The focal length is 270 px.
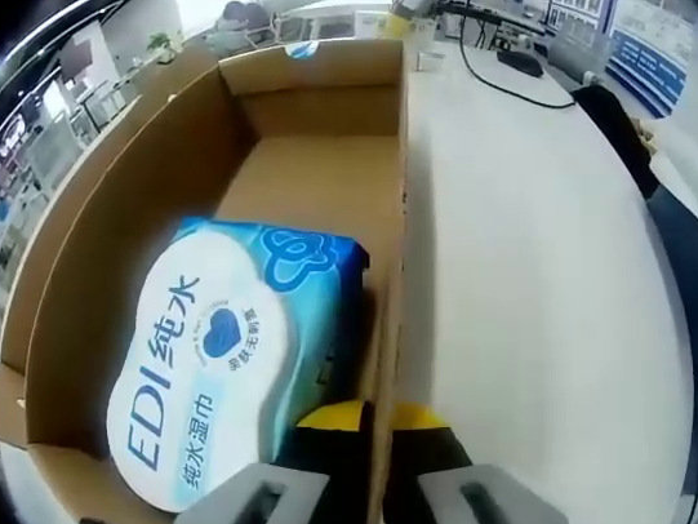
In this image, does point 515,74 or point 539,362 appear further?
point 515,74

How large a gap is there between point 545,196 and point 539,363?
0.452 feet

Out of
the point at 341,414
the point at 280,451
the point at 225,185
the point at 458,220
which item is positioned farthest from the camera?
the point at 225,185

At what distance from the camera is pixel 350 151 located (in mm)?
209

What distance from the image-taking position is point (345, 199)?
0.594ft

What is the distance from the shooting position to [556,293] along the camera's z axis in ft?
0.44

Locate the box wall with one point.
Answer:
(394, 292)

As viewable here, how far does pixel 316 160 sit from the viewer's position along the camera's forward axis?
0.678 feet

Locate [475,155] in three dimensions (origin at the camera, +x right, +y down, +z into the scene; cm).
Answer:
(10.7, -9.4, 20.4)

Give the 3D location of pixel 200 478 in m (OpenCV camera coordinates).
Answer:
(-0.046, 0.062, 0.052)

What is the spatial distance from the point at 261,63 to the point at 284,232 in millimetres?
163

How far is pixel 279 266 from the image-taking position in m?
0.10

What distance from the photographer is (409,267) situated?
154mm

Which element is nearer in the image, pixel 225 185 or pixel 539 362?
pixel 539 362

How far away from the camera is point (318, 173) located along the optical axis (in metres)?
0.20

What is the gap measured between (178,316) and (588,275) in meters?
0.24

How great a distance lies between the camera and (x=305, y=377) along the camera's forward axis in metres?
0.08

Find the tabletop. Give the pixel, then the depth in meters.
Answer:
[533,265], 0.147 meters

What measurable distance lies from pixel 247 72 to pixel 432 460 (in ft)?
0.86
